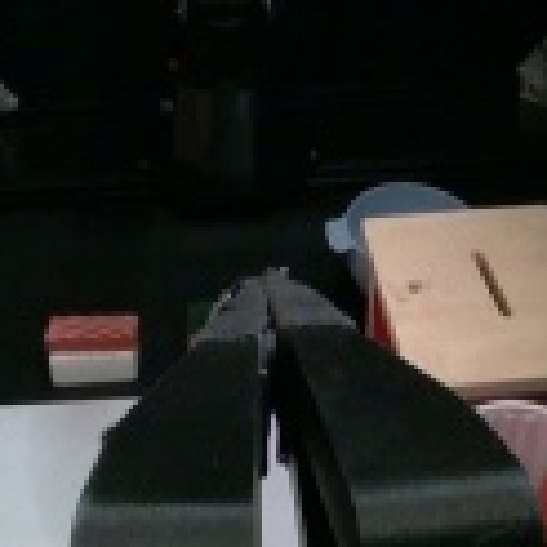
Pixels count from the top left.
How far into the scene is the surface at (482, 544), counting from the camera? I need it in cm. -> 7.3 centimetres.
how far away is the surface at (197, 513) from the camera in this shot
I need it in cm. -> 7.4 centimetres.
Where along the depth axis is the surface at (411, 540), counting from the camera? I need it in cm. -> 7.3 centimetres.
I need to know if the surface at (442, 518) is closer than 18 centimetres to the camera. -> Yes.
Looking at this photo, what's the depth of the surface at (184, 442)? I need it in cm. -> 8.6 centimetres.
